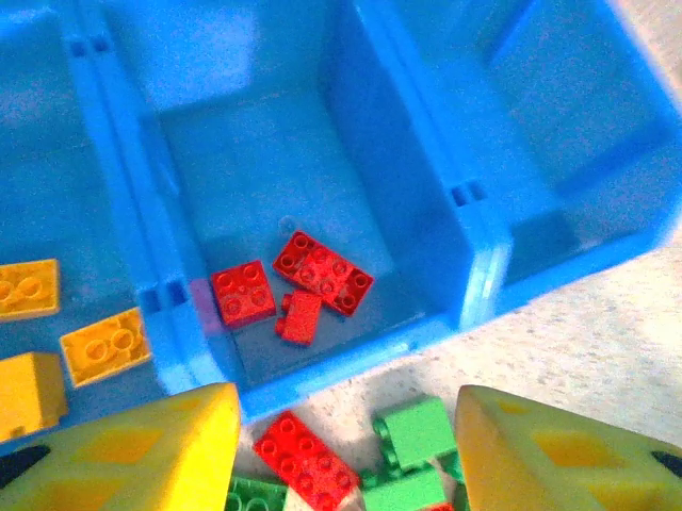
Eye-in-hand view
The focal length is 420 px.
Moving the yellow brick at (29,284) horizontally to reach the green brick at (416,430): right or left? right
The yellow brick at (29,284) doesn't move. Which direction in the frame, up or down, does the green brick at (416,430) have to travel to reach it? up
